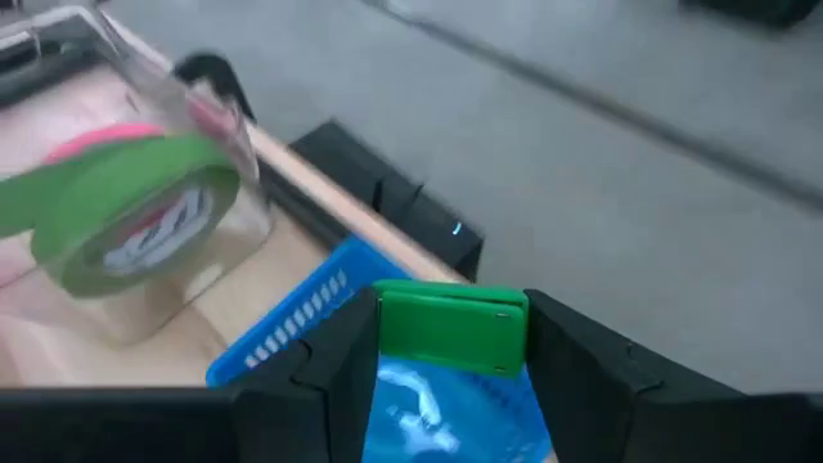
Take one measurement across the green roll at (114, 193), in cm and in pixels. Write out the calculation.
True span ≈ 8.4 cm
Endpoints: (98, 148), (146, 277)
Span in the image = sqrt((146 - 98)^2 + (277 - 148)^2) = 138 px
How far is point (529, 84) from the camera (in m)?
1.75
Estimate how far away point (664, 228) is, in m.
1.31
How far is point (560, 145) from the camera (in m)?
1.54
